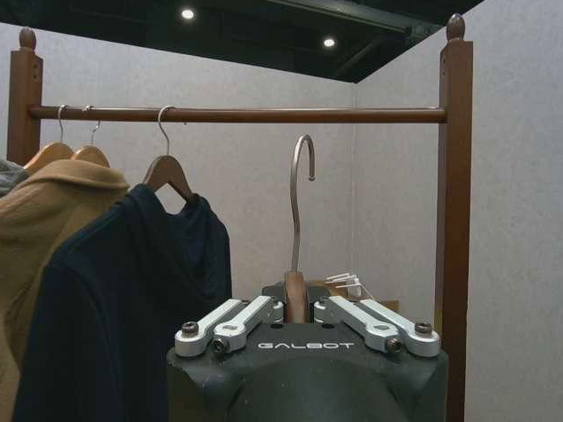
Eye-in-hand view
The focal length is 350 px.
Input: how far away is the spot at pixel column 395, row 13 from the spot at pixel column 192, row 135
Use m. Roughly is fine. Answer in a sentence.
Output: The spot at pixel column 395, row 13 lies at a distance from the spot at pixel column 192, row 135 of about 3.0 meters.
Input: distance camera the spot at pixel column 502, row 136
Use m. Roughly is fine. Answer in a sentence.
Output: From where the picture was taken, the spot at pixel column 502, row 136 is about 1.4 meters away.
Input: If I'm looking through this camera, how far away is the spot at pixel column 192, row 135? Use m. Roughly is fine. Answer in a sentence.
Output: Looking through the camera, the spot at pixel column 192, row 135 is about 2.1 meters away.
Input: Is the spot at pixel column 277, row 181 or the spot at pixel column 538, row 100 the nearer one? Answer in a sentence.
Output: Looking at the spot at pixel column 277, row 181 and the spot at pixel column 538, row 100, the camera sits closer to the spot at pixel column 538, row 100.
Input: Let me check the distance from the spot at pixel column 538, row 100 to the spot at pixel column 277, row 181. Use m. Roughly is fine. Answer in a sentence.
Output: The spot at pixel column 538, row 100 and the spot at pixel column 277, row 181 are 1.4 meters apart.
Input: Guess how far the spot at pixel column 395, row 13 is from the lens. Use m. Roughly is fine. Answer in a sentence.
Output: In camera coordinates, the spot at pixel column 395, row 13 has a depth of 3.9 meters.
